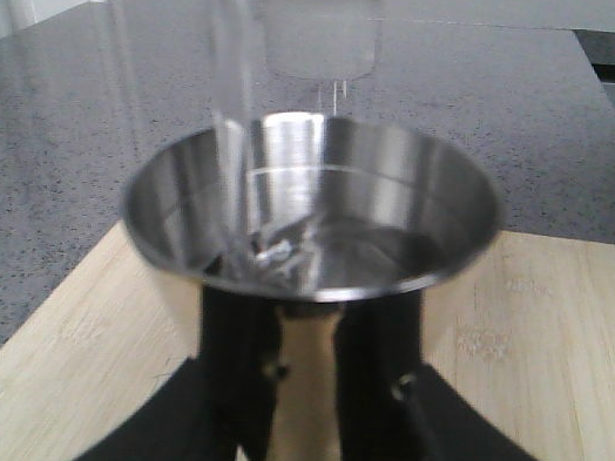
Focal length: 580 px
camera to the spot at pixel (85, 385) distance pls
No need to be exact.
~23 centimeters
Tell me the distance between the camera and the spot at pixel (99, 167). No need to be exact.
~40 centimeters
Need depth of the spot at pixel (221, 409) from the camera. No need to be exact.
~8 centimeters
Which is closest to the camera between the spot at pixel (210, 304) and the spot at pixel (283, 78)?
The spot at pixel (210, 304)
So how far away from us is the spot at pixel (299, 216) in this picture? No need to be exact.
~10 centimeters
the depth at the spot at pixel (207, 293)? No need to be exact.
~6 centimeters
